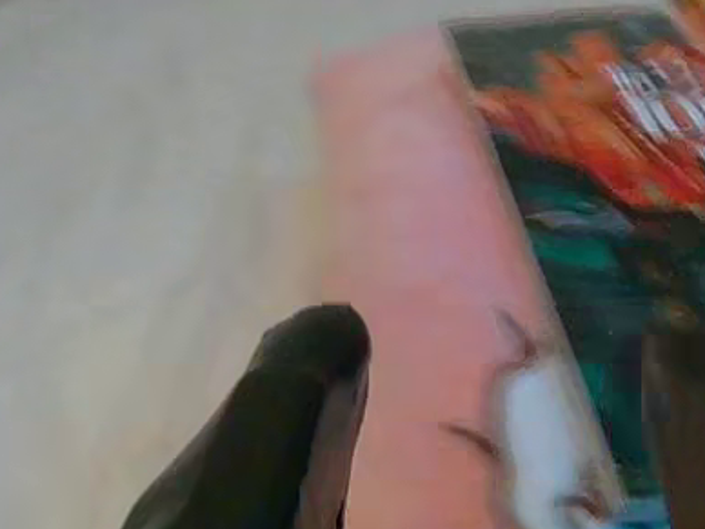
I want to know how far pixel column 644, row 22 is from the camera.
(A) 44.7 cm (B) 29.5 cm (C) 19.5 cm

(B)

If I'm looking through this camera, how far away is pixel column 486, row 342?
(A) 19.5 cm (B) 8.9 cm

(A)

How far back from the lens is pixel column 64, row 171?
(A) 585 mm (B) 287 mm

(A)

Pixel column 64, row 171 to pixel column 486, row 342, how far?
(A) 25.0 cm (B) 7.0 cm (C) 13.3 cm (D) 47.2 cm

(D)

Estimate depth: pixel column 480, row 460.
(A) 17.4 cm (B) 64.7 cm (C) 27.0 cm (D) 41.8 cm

(A)

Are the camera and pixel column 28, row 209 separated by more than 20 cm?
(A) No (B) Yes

(B)

